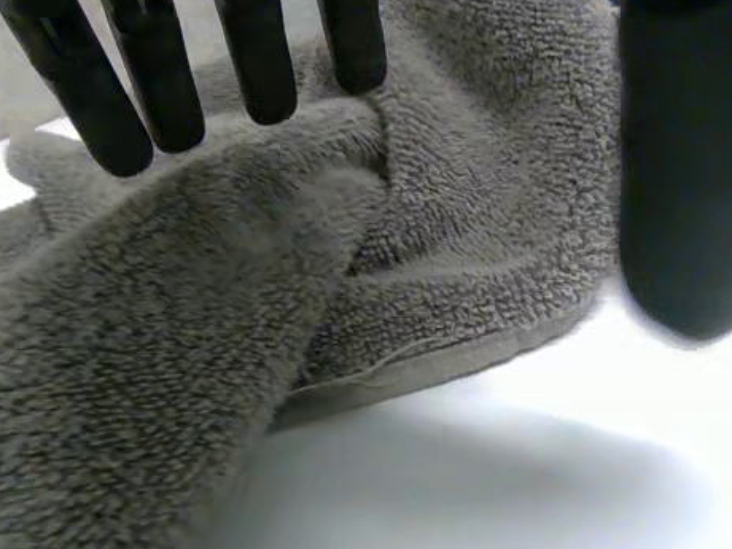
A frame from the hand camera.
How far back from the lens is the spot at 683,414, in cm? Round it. 13 cm
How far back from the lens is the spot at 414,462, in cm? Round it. 14 cm
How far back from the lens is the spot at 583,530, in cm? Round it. 12 cm
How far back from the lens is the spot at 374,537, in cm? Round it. 12 cm
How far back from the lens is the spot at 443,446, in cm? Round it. 14 cm
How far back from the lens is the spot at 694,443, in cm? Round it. 13 cm
